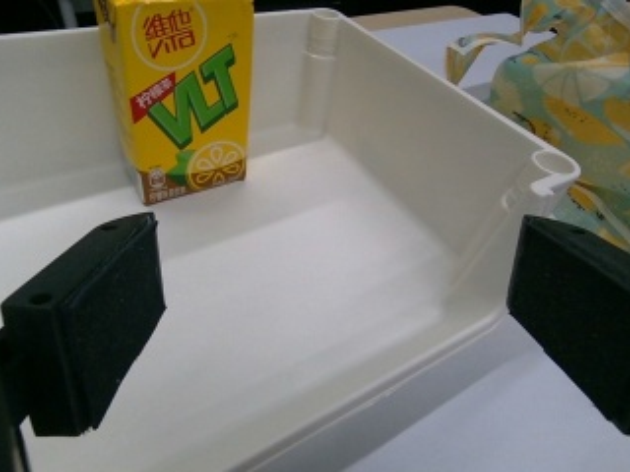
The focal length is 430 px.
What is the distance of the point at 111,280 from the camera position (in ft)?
0.252

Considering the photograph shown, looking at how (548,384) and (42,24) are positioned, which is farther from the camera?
(42,24)

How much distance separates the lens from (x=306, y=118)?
0.308 metres

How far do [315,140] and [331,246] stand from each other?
0.339ft

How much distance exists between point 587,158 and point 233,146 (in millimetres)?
187

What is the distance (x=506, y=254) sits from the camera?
17.9 centimetres

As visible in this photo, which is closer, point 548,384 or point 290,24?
point 548,384

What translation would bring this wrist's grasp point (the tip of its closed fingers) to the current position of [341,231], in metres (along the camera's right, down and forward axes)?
(0.007, -0.005, 0.134)

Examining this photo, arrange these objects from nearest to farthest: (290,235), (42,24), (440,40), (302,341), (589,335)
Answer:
1. (589,335)
2. (302,341)
3. (290,235)
4. (440,40)
5. (42,24)

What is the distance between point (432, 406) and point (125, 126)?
19.9cm

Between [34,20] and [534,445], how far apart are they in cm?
203.1

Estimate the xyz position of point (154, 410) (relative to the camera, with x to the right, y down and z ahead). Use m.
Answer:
(-0.062, 0.068, 0.165)

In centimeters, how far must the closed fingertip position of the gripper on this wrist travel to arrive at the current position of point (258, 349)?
9.6

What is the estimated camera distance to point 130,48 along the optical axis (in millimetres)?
181

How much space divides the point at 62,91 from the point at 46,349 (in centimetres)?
20.4

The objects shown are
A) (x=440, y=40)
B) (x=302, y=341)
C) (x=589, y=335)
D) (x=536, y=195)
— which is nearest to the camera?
(x=589, y=335)

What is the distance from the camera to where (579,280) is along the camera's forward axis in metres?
0.080

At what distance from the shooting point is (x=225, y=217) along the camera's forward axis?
0.797ft

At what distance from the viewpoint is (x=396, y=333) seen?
0.202 m

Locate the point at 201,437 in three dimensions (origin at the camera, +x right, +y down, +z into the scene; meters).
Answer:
(-0.043, 0.076, 0.159)

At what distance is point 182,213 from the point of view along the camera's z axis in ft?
0.791

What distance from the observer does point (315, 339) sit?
7.69 inches

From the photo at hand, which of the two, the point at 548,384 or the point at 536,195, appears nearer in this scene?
the point at 536,195

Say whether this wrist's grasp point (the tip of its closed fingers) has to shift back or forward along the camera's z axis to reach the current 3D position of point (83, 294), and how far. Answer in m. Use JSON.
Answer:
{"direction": "back", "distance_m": 0.044}

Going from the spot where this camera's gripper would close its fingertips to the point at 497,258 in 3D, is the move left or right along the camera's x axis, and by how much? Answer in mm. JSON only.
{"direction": "right", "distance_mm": 70}

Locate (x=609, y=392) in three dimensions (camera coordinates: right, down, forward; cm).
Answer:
(5.1, 2.7, 7.4)

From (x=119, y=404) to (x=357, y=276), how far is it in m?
0.123
